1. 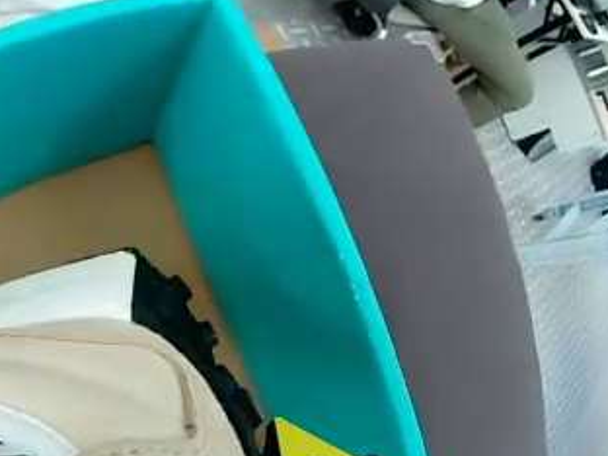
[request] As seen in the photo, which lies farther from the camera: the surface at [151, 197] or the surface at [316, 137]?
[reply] surface at [316, 137]
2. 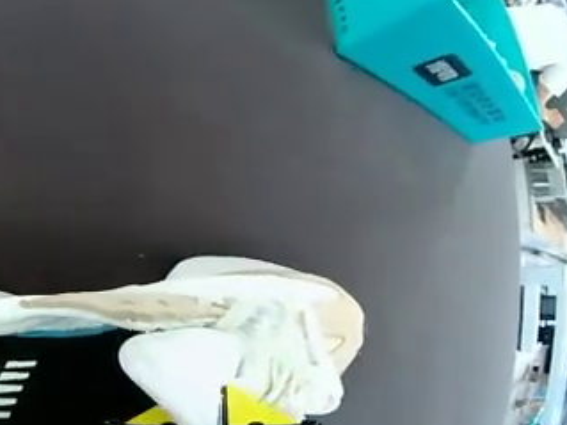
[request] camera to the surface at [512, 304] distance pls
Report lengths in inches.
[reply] 26.8
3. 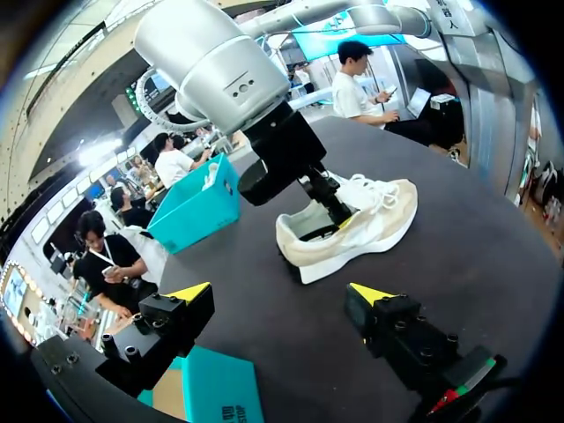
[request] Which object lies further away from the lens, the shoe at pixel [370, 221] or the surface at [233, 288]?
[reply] surface at [233, 288]
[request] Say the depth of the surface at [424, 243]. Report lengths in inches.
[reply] 10.0
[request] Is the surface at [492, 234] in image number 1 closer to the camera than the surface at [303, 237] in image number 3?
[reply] No.
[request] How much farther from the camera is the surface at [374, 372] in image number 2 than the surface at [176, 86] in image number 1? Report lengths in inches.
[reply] 6.5
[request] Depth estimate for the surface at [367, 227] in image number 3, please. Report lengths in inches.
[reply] 10.6
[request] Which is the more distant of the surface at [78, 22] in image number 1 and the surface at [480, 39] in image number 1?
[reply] surface at [480, 39] in image number 1
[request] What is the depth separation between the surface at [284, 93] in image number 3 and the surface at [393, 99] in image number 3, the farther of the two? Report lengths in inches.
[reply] 52.8
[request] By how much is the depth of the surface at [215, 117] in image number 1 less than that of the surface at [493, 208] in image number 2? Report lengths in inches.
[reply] 18.2
